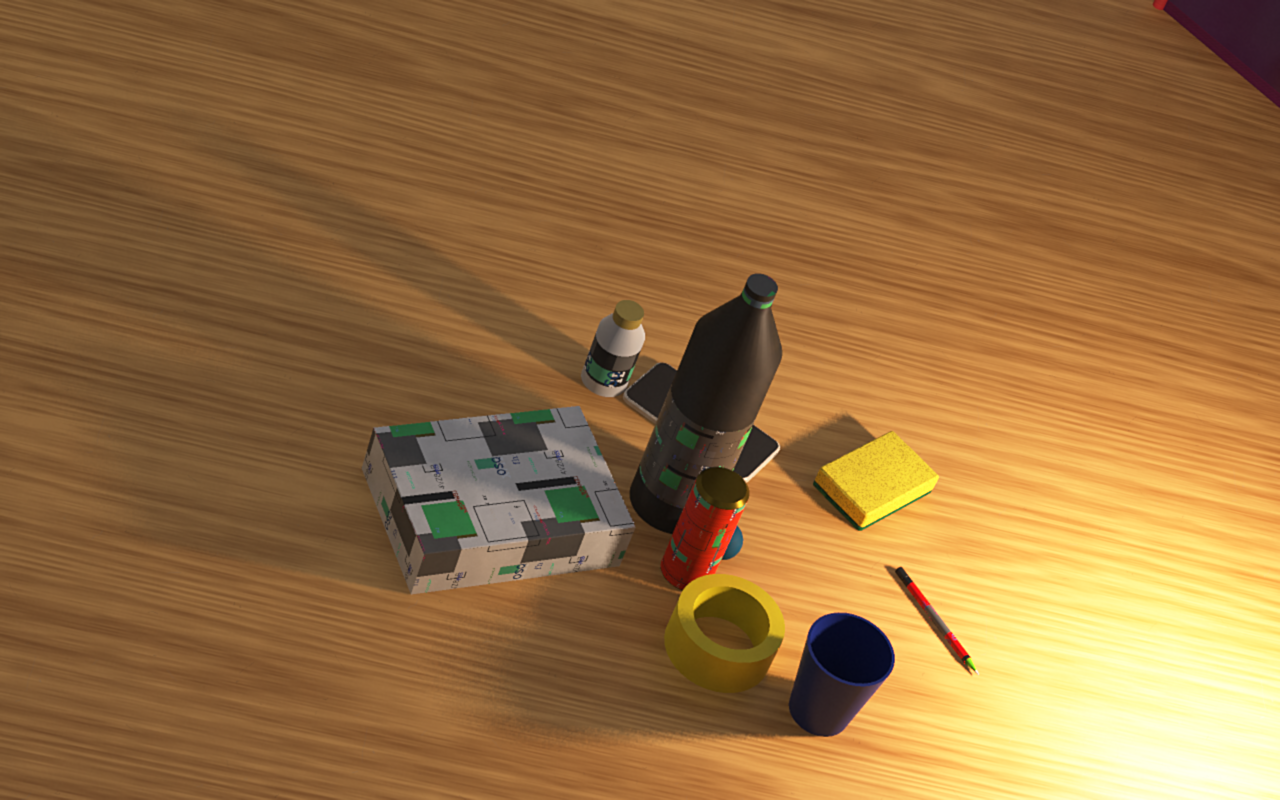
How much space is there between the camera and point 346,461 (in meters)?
2.599

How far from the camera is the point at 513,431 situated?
2.600m

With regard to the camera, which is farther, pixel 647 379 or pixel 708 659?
pixel 647 379

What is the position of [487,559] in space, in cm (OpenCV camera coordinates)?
(-14.4, 15.0, 250.8)

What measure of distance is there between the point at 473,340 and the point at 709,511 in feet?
1.245

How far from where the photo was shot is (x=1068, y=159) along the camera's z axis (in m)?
3.242

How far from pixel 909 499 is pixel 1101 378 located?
1.163 feet

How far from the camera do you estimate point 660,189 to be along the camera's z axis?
118.14 inches

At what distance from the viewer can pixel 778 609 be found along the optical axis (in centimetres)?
255.2

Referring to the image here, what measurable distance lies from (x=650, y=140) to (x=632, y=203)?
11.6 cm

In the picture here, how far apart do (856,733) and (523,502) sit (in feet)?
1.266

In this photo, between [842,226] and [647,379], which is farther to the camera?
[842,226]

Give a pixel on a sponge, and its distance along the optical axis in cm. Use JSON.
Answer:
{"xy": [875, 480], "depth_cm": 273.7}

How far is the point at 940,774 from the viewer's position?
8.300 feet

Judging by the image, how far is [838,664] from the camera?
8.333ft

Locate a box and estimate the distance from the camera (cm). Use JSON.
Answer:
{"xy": [496, 498], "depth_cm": 253.4}

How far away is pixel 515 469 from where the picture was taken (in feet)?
8.420

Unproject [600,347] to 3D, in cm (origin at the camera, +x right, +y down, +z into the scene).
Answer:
(-4.0, -5.3, 271.4)

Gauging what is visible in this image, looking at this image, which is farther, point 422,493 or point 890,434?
point 890,434
